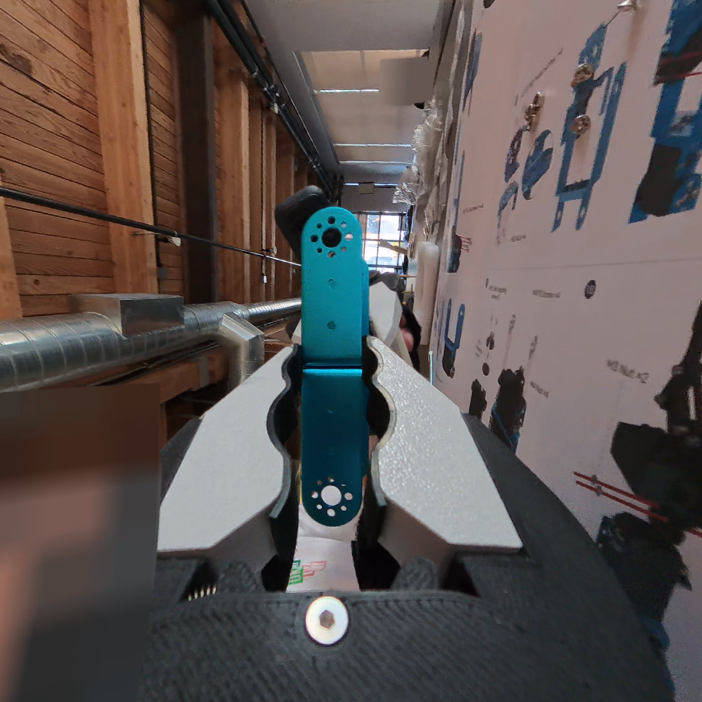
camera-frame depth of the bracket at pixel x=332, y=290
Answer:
0.134 metres
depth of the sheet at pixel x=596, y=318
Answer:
0.101 metres
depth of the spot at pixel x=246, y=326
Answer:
3.533 metres
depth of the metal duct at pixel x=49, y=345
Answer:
1.597 metres
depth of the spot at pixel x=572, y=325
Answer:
0.113 metres
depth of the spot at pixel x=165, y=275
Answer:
3.365 metres
